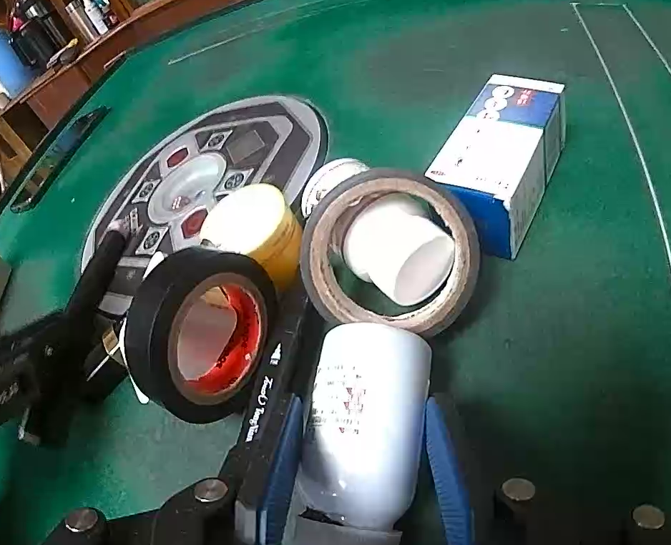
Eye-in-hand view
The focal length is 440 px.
What's the depth of the surface at (x=507, y=13) in this frame in inches? Round it. Say it as you would aloud.
Answer: Eleven inches.
Give me the depth of the surface at (x=104, y=32). Give it in inches. Round it. Say it as you would aloud.
Answer: Fifty inches.
Which sits further from the lens, the surface at (x=584, y=18) or the surface at (x=23, y=330)?
Answer: The surface at (x=584, y=18).
What's the depth of the surface at (x=559, y=158) in this frame in inches? Round it. Say it as you would aloud.
Answer: Seven inches.
Q: distance between the surface at (x=104, y=32) and the surface at (x=637, y=287) in inches? Round it. Say it as you would aloud.
Answer: Sixty-eight inches.
Compared with the surface at (x=637, y=287), is the surface at (x=154, y=259) farther from the camera?
Answer: Yes.
Please estimate how far the surface at (x=23, y=330) lies from the surface at (x=584, y=18). Give it in inches. Round it. Say it as you would aloud.
Answer: Seventeen inches.
